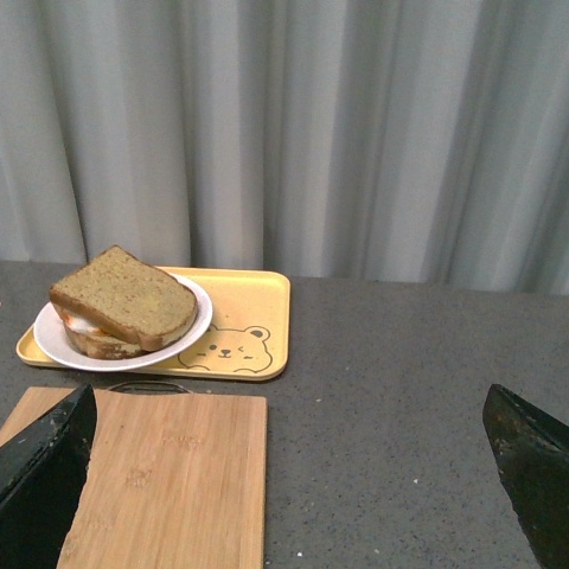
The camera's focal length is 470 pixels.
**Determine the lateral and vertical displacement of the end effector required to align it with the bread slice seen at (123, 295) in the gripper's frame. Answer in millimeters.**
Move the gripper 139 mm to the left and 196 mm down.

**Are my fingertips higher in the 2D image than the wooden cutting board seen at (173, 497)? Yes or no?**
Yes.

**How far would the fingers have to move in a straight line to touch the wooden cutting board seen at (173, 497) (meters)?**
roughly 0.308 m

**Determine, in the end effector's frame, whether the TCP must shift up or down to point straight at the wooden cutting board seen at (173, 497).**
Go down.

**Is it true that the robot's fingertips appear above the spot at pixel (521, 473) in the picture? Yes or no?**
Yes.

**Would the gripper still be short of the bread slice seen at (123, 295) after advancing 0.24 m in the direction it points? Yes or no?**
Yes

